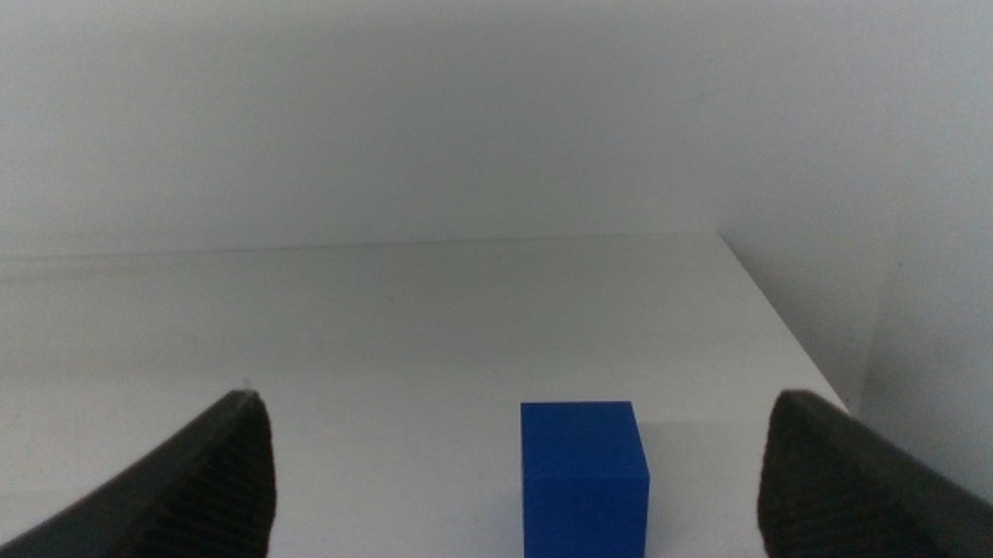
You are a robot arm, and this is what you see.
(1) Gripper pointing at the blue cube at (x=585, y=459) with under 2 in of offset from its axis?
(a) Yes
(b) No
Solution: b
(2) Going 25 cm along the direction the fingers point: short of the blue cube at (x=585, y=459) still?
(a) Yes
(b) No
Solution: b
